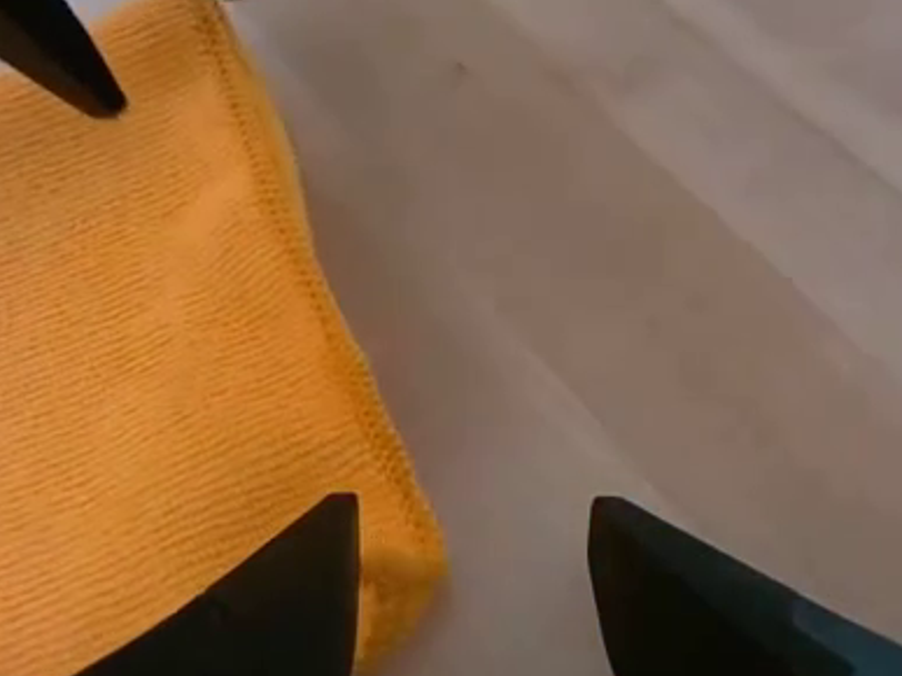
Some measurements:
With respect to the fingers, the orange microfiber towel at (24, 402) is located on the left.
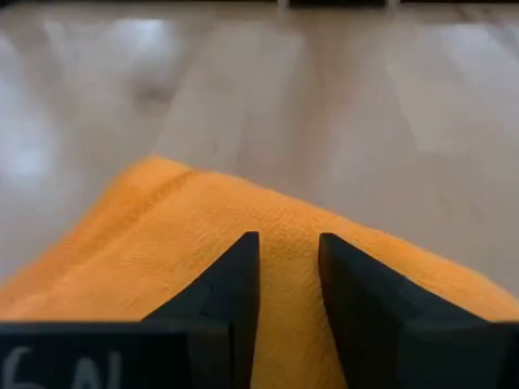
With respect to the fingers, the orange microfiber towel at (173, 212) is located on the left.
